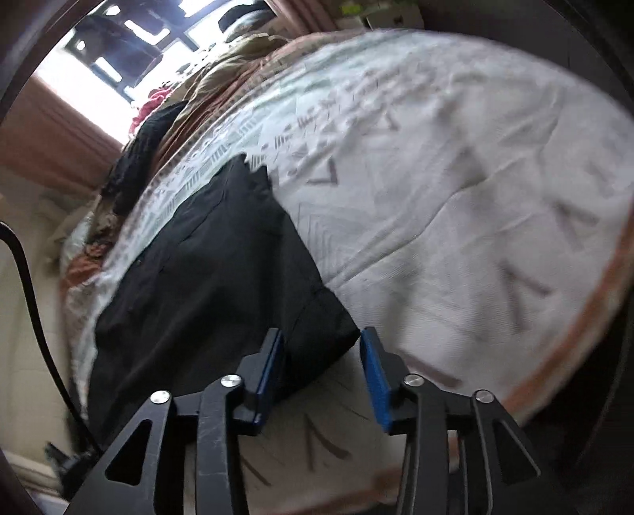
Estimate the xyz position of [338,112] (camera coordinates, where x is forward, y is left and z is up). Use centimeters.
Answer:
(27.0, -2.4, 20.9)

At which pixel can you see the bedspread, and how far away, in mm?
(456, 222), 142 mm

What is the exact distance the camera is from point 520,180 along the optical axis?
0.129 metres

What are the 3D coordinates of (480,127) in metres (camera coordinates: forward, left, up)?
(0.159, -0.147, 0.133)

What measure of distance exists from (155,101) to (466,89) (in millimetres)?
1840

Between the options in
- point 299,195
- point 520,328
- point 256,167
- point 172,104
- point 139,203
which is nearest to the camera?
point 520,328

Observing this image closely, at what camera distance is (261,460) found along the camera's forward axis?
142 mm

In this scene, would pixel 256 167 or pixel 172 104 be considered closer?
pixel 256 167

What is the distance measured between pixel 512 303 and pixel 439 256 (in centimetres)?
5.7

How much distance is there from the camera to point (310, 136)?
277 millimetres

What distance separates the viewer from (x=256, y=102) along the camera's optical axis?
47.3 centimetres

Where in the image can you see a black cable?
(28, 277)

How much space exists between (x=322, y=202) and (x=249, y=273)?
9.0cm

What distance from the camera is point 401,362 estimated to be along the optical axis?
0.294 ft

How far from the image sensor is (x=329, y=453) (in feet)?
0.407

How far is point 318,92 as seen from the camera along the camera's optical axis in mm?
338

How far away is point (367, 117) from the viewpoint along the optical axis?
0.760 feet

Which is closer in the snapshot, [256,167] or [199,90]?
[256,167]
